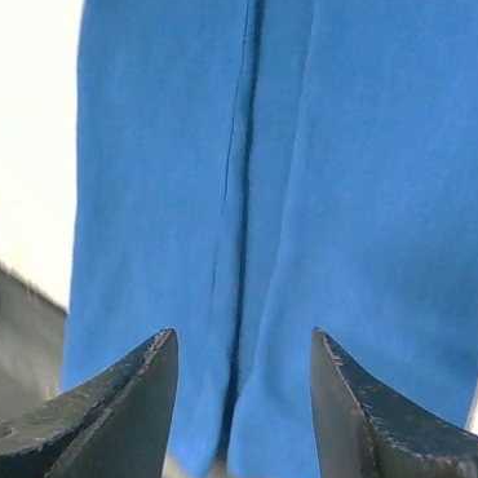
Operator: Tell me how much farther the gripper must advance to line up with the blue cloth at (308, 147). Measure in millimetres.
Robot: 105 mm
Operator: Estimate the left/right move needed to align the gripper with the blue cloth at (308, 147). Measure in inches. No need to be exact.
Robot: right 1 in
